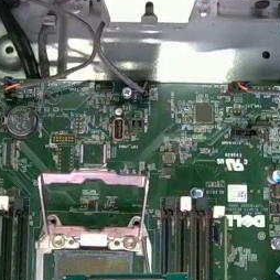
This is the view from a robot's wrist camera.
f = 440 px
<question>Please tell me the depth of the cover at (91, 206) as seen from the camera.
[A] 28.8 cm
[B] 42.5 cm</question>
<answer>[A] 28.8 cm</answer>
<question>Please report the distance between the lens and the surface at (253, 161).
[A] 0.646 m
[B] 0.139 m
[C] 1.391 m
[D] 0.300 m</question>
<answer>[D] 0.300 m</answer>
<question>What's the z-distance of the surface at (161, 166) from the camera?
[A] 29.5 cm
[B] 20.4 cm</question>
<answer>[A] 29.5 cm</answer>
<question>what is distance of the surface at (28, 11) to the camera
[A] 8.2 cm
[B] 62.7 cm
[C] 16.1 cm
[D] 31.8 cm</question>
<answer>[D] 31.8 cm</answer>
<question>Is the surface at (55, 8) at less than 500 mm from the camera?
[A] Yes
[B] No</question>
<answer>[A] Yes</answer>
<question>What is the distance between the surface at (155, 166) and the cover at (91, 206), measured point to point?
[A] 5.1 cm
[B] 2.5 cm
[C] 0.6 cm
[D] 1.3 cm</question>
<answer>[A] 5.1 cm</answer>
